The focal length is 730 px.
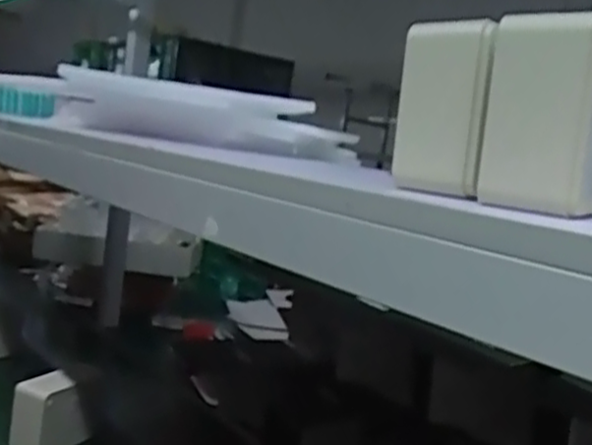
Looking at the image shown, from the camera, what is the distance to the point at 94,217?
5.327 ft

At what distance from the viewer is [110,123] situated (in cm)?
103.6

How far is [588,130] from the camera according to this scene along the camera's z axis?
37.5cm

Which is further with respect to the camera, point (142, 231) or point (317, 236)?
point (142, 231)

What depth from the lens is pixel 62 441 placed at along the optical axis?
995mm

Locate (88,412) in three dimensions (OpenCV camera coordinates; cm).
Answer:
(-29.3, 26.8, 103.0)

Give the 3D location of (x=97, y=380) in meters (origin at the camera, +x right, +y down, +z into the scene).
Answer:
(-0.279, 0.222, 1.025)

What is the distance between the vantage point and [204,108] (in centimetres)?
87.1

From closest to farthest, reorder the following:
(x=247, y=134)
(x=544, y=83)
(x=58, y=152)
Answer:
(x=544, y=83), (x=58, y=152), (x=247, y=134)

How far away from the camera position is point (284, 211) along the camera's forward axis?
1.514 feet

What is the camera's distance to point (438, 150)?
0.442 meters

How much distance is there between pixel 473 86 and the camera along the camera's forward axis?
1.389 feet

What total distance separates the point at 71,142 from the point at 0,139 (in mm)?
155

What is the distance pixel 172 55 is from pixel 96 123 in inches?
66.64

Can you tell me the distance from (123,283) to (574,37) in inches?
52.59

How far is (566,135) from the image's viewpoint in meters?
0.373

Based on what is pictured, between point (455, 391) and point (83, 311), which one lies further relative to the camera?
point (83, 311)

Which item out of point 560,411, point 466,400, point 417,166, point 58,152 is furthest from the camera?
point 466,400

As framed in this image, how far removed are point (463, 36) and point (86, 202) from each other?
1326 millimetres

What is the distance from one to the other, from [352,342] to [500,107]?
61.1 centimetres

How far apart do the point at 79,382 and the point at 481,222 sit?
0.813 meters

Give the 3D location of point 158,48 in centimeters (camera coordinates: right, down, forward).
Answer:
(-47.5, -60.1, 256.0)

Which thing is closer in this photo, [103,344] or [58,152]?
[58,152]
